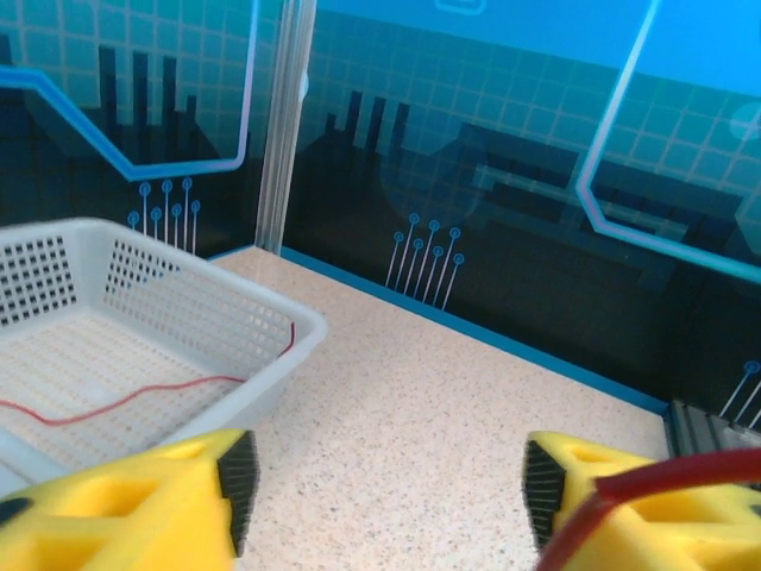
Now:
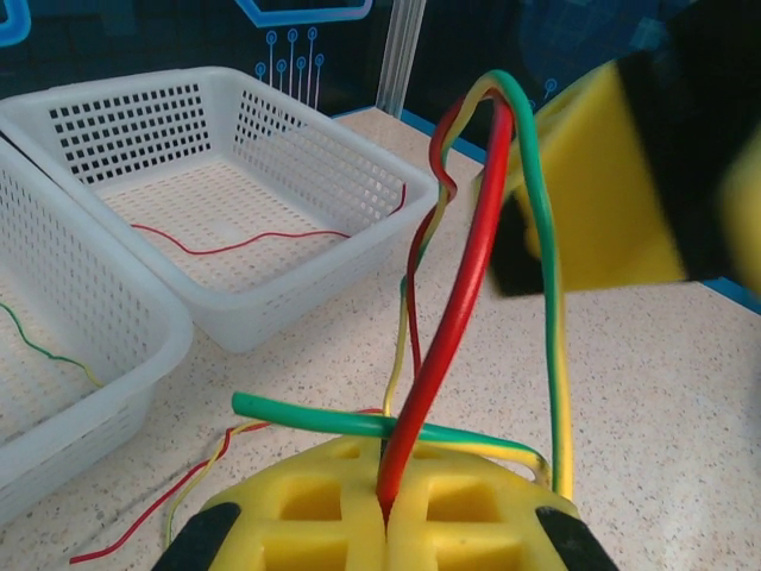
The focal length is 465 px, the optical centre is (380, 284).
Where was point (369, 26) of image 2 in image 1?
[243, 175]
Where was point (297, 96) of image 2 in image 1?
[174, 242]
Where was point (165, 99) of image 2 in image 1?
[23, 255]
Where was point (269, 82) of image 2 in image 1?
[143, 230]
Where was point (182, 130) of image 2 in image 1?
[42, 285]
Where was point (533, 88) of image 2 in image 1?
[399, 222]
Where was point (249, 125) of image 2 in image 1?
[121, 274]
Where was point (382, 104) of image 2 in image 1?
[261, 242]
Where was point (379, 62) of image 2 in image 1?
[255, 205]
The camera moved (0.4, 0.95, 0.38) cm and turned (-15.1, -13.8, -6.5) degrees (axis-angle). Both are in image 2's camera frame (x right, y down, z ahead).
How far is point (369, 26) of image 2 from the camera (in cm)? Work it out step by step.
Same point in image 1: (243, 175)
Lens distortion: small
With the camera's turn undone = (243, 175) rotated by (15.1, 13.8, 6.5) degrees = (372, 31)
Shift in y = 31 - 26 = 5 px, too small to triangulate
Depth ~ 73.9 cm
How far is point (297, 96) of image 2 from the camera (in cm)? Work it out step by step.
Same point in image 1: (174, 242)
Lens distortion: small
With the camera's turn undone = (174, 242) rotated by (15.1, 13.8, 6.5) degrees = (302, 103)
Shift in y = 103 - 96 = 7 px, too small to triangulate
Depth ~ 70.9 cm
